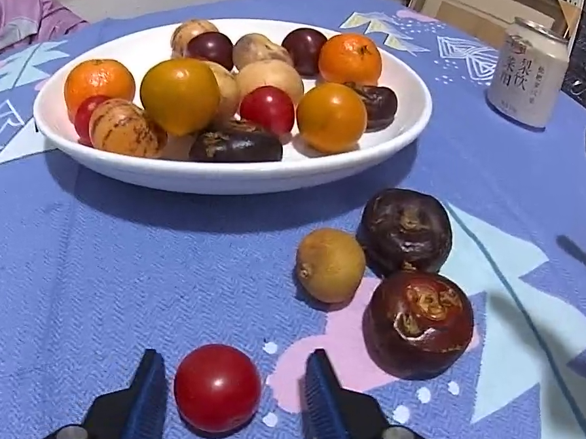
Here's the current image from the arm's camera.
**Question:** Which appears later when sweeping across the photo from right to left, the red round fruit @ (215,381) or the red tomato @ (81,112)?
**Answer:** The red tomato

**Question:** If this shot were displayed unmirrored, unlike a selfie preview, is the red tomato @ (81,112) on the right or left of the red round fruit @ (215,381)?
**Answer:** Left

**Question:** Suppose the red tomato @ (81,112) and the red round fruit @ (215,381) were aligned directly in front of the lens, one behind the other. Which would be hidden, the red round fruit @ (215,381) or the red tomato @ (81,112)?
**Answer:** The red tomato

